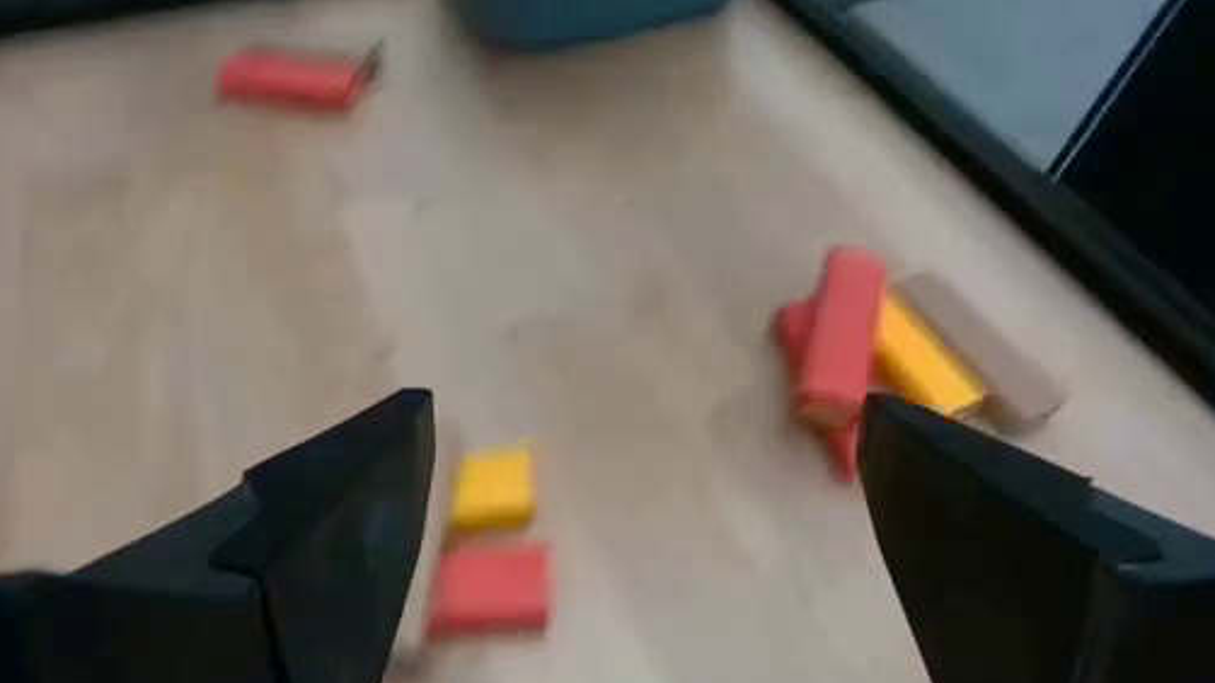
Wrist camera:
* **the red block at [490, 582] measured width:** 2.5cm
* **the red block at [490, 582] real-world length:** 3.6cm
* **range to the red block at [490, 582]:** 24.7cm
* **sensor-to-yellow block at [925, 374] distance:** 30.1cm
